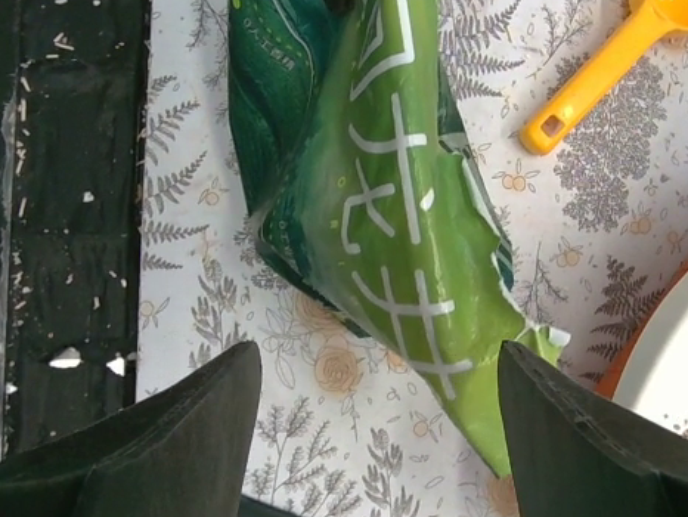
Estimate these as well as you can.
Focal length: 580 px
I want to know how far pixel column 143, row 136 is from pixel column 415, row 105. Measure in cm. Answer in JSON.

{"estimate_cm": 22.9}

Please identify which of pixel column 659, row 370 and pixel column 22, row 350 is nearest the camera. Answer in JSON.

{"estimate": "pixel column 659, row 370"}

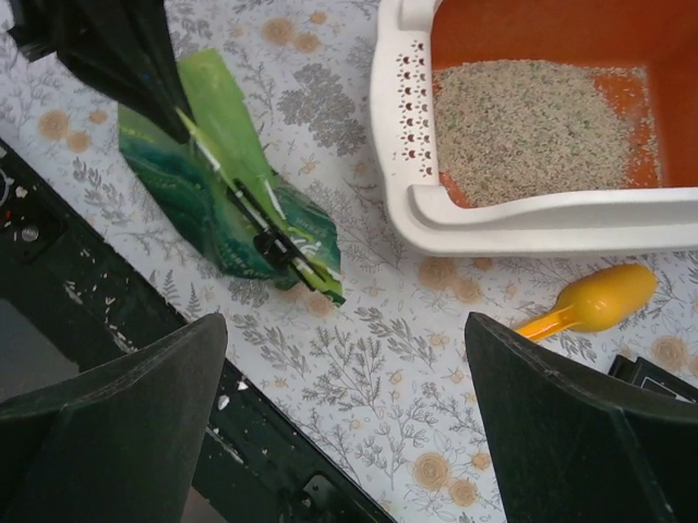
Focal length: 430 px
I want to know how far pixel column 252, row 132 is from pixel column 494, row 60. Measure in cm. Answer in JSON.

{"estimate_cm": 34.5}

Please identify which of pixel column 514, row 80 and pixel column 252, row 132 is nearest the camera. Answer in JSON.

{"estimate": "pixel column 252, row 132"}

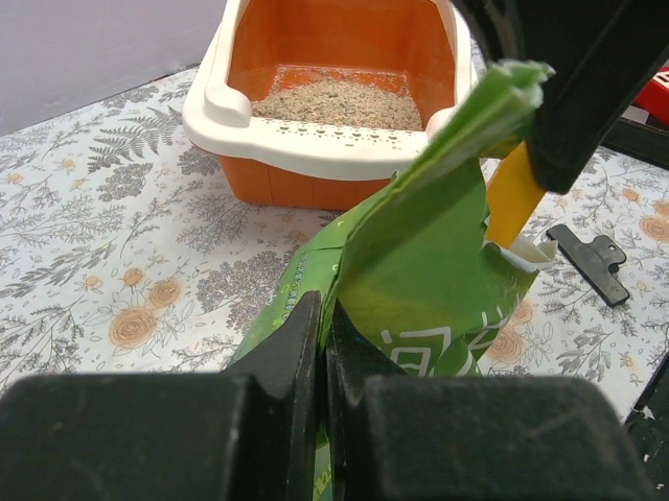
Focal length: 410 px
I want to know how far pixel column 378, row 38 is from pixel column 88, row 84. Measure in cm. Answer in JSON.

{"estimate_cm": 43.1}

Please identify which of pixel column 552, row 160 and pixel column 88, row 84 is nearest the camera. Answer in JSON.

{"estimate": "pixel column 552, row 160"}

